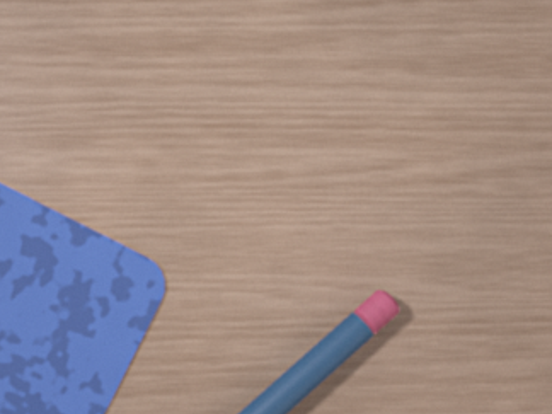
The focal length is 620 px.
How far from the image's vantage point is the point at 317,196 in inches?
6.65

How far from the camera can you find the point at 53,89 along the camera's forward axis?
16.3 centimetres

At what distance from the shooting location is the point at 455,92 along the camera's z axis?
17.9 centimetres

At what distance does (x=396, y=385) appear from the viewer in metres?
0.164

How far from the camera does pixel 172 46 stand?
17.0cm

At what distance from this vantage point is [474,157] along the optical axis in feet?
0.580

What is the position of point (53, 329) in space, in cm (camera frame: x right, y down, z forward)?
(-5.7, 3.1, 15.3)

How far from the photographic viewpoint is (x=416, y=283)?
16.9cm

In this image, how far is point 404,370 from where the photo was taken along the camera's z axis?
16.5 centimetres

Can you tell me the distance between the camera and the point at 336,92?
0.572ft
